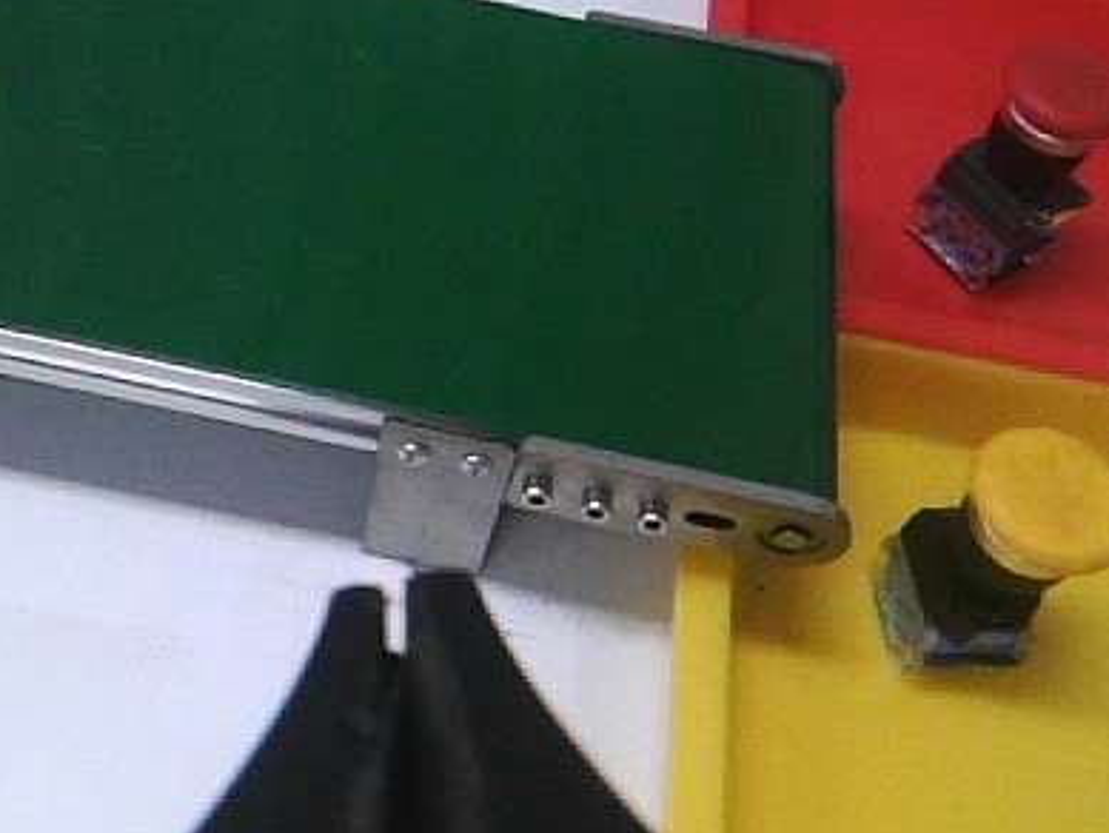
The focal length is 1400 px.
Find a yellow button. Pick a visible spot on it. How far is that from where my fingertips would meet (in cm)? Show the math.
Where the fingertips would meet: pixel (426, 691), depth ≈ 11.7 cm
Yellow button: pixel (1047, 503), depth ≈ 32.9 cm
Forward = object depth - fingertip depth = 32.9 - 11.7 = 21.2 cm
Right of the fingertips ≈ 15.0 cm
Down from the fingertips ≈ 1.4 cm
Total distance = √(forward² + right² + down²) = √(21.2² + 15.0² + 1.4²) = 26.0 cm
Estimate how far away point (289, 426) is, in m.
0.342
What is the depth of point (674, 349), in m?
0.353
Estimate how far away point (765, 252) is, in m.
0.374
